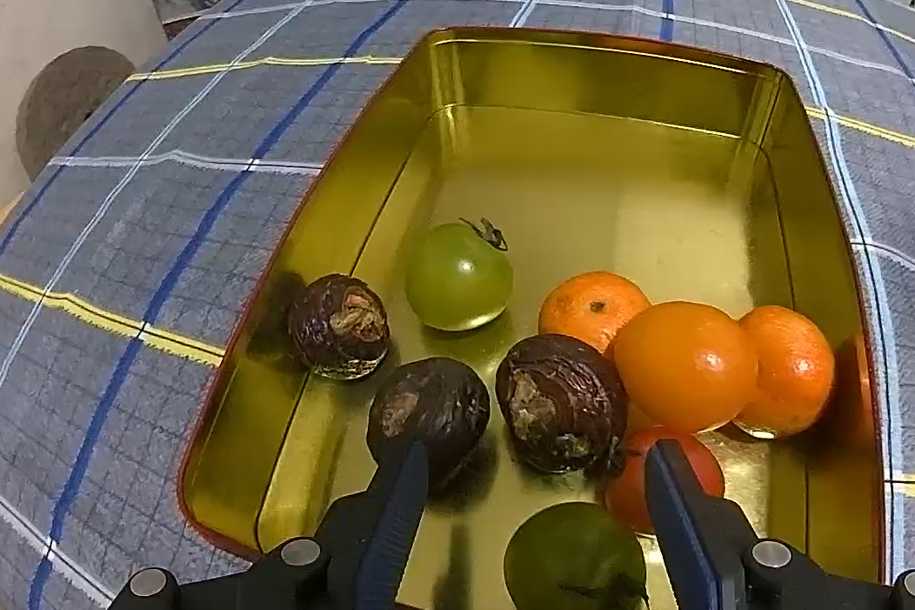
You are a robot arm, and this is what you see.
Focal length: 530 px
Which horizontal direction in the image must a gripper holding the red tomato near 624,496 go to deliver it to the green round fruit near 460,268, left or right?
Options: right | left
left
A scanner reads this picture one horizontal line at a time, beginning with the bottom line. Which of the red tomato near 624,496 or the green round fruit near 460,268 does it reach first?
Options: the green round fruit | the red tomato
the red tomato
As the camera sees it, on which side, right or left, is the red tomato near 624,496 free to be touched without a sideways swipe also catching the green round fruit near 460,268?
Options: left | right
right
